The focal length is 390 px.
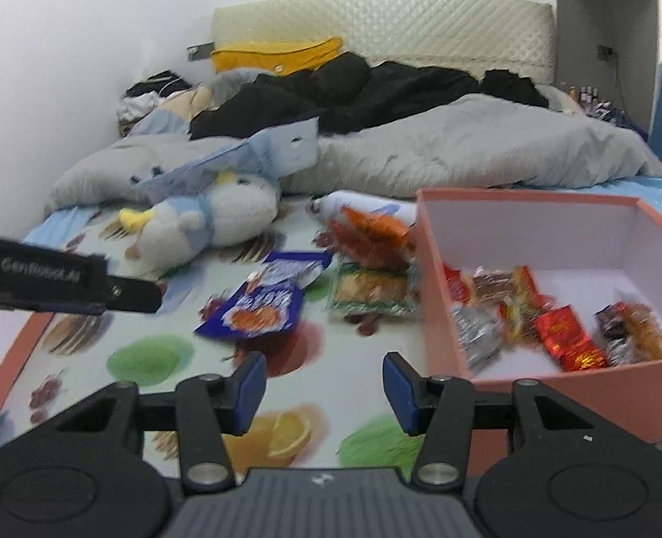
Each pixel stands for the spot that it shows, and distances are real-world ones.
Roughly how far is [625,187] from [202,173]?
0.901 meters

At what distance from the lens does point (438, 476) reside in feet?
0.185

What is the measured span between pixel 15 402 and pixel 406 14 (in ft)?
6.909

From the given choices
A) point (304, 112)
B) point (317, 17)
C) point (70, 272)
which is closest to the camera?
point (70, 272)

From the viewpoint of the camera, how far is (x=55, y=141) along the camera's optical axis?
1280 millimetres

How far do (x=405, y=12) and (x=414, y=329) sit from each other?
185.7 centimetres

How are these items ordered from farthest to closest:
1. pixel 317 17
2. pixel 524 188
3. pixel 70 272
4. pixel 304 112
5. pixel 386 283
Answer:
pixel 317 17
pixel 304 112
pixel 524 188
pixel 386 283
pixel 70 272

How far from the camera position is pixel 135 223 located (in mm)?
505

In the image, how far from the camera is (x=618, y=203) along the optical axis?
1.427 feet

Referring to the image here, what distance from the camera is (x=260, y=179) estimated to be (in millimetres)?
621

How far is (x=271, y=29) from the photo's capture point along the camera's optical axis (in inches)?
68.75

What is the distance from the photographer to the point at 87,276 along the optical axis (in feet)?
0.440

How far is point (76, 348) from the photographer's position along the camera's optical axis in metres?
0.420

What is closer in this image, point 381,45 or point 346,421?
point 346,421

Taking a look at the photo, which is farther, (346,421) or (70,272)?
(346,421)

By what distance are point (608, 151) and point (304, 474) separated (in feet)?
3.154

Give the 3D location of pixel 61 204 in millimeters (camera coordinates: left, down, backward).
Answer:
(705, -168, -844)

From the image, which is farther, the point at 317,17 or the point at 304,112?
the point at 317,17

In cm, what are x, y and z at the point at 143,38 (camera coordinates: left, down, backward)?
(109.6, -135.5, -182.7)

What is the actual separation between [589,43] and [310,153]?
6.700ft

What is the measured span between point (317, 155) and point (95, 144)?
146.4cm

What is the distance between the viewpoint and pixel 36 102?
112.2 cm

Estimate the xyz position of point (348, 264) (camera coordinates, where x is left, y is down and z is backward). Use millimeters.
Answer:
(-24, -6, -544)
